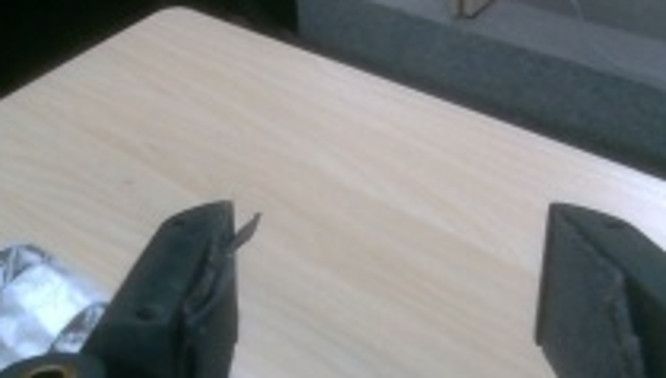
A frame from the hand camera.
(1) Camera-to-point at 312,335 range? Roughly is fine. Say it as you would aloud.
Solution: thirty-nine centimetres
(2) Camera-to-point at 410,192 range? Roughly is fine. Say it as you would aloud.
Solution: forty-seven centimetres
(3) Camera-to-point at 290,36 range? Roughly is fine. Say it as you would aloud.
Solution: one hundred fifty-five centimetres
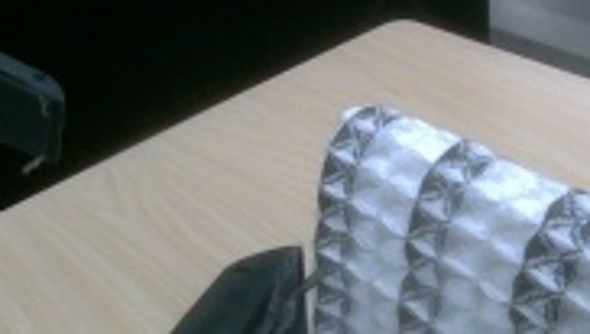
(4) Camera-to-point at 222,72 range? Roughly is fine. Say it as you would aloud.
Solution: one hundred forty-one centimetres
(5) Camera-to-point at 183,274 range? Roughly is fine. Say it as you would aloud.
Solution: forty-eight centimetres
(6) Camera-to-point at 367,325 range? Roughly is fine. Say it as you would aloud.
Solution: twenty-one centimetres
